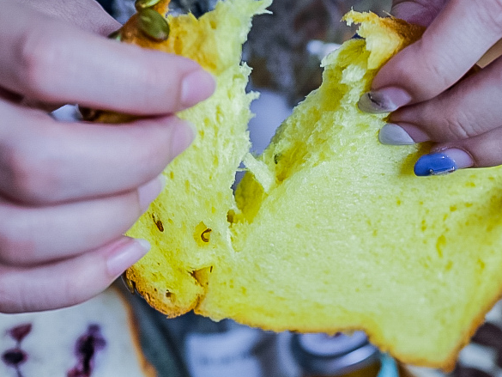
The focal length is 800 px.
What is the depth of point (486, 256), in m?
0.35
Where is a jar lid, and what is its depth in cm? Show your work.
Location: (333, 352)
Edges: (293, 352), (379, 352)
Size in pixels = 379 - 293 = 86 px
Physical size ≈ 4.6 cm
Depth = focal length · physical size / size in pixels = 800 · 4.6 / 86 = 42.8 cm
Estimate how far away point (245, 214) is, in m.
0.29
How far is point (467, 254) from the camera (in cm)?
34.7
